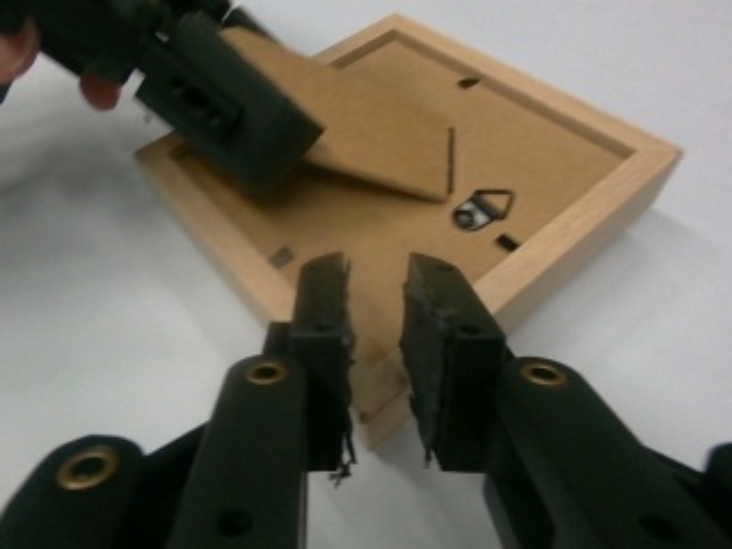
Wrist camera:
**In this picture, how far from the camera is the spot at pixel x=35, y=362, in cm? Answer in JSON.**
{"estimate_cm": 14.5}

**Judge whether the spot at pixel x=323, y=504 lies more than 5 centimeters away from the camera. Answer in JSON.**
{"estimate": true}

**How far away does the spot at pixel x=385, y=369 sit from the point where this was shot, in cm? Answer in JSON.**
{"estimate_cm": 11.0}

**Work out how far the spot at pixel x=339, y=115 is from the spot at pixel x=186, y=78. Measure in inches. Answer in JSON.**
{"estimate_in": 1.8}

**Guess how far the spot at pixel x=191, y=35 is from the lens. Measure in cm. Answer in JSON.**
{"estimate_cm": 10.8}

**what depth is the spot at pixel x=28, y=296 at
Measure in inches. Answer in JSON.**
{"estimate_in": 6.3}

